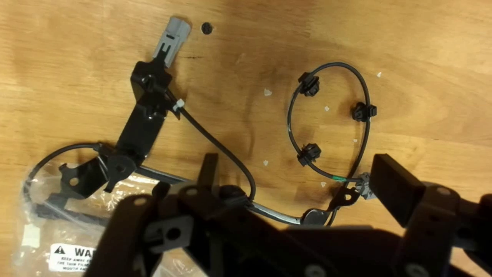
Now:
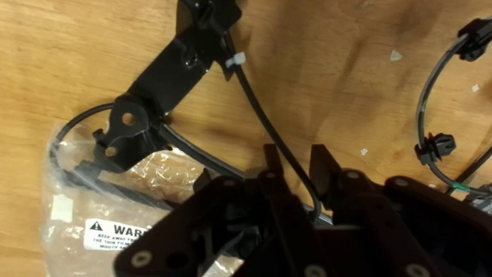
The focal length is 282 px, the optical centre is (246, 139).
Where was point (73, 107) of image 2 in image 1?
[32, 154]
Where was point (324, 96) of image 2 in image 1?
[226, 125]
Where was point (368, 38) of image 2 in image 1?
[245, 83]
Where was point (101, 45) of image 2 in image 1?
[54, 105]
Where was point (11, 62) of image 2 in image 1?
out of view
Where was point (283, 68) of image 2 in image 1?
[192, 108]
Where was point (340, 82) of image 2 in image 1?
[235, 113]
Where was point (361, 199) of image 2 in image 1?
on the gripper
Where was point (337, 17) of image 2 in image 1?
[222, 71]
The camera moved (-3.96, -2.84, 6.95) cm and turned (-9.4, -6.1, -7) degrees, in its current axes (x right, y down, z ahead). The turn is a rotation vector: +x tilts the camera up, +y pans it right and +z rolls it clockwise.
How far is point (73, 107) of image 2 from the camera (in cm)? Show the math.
In image 1: (32, 154)
Lens distortion: small
With the camera's turn undone = (32, 154) rotated by (9.4, 6.1, 7) degrees = (76, 85)
Shift in y = 85 - 107 = -22 px
Pixels from centre = 85 - 139 = -54 px
Depth = (focal length · move down - pixels from centre · move ahead) / shift = (282 · (-2.84) - (-54) · 6.95) / (-22) = (-800.88 - (-375.3)) / (-22) = -425.58 / (-22) = 19.3 cm
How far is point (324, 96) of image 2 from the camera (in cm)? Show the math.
In image 1: (226, 125)
Lens distortion: small
With the camera's turn undone = (226, 125) rotated by (9.4, 6.1, 7) degrees = (261, 77)
Shift in x = 261 - 324 = -63 px
Pixels from centre = 261 - 246 = 15 px
Depth = (focal length · move right - pixels from centre · move ahead) / shift = (282 · (-3.96) - 15 · 6.95) / (-63) = (-1116.72 - 104.25) / (-63) = -1220.97 / (-63) = 19.4 cm
